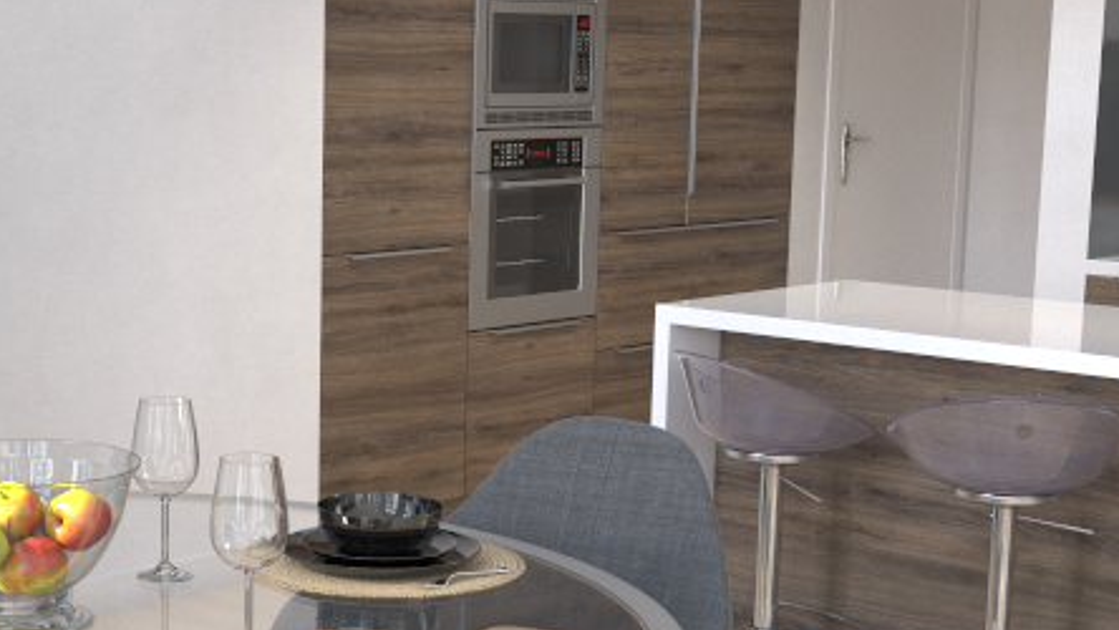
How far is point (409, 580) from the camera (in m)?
2.842
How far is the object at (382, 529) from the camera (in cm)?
283.2
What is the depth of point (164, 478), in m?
2.692
